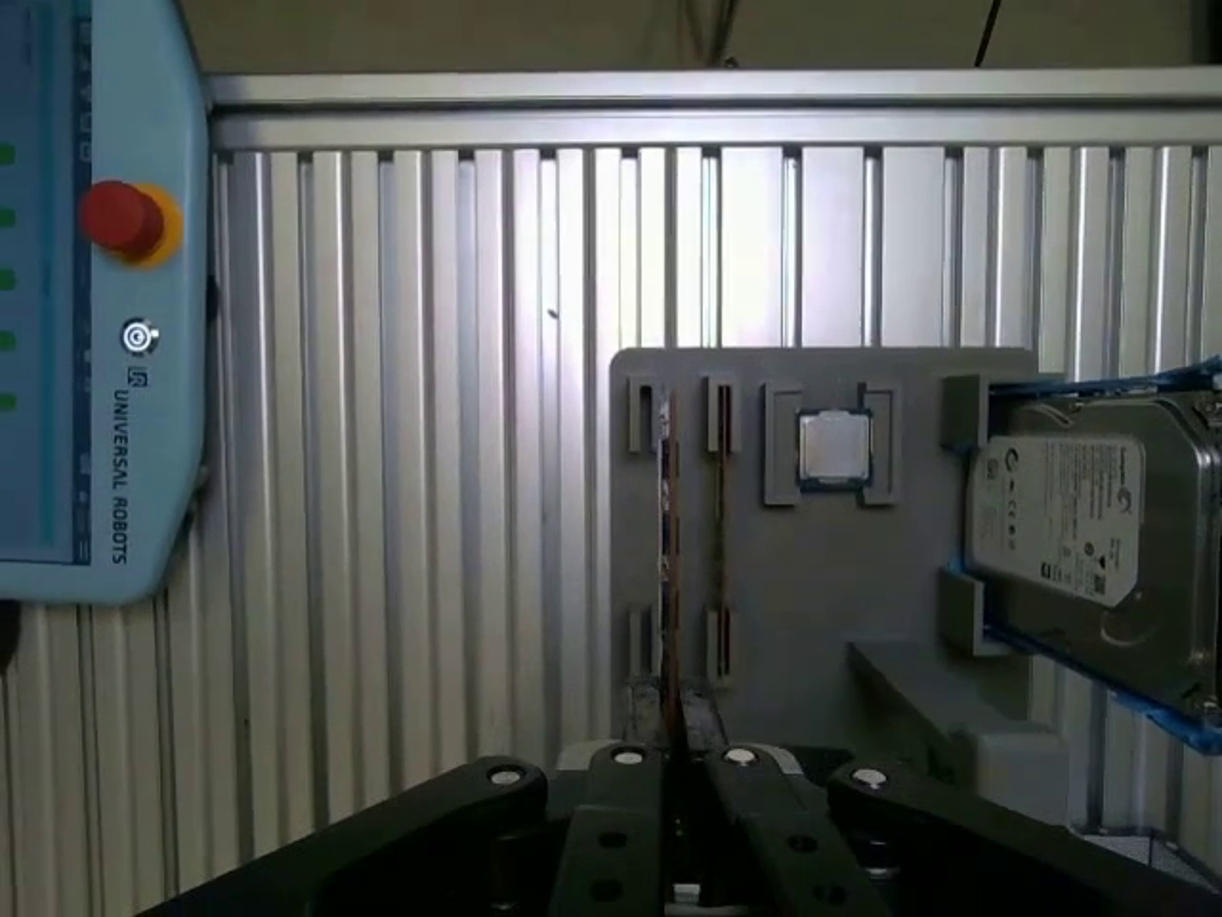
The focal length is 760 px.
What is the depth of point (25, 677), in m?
0.383
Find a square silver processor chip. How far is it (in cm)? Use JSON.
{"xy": [833, 438], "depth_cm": 35.3}
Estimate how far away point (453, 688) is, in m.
0.381
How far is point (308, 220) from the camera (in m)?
0.371
